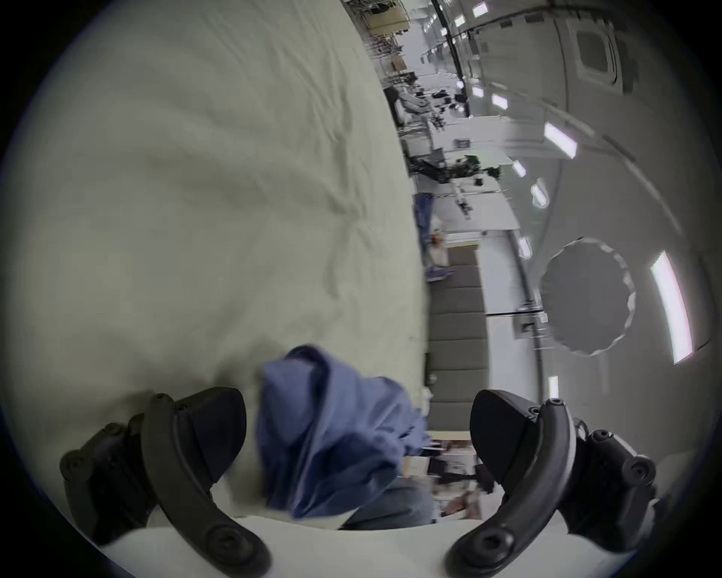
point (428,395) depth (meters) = 0.881
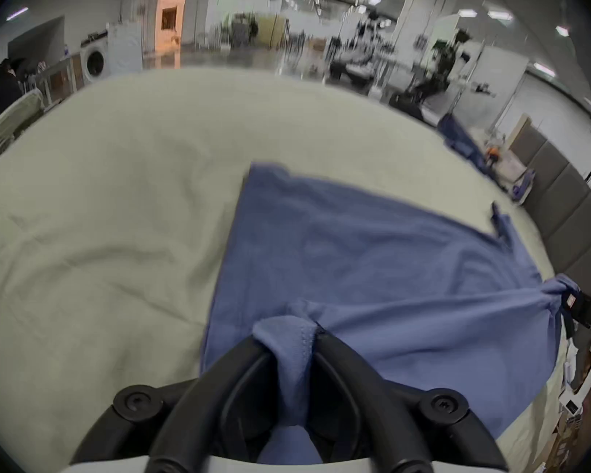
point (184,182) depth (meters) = 0.166
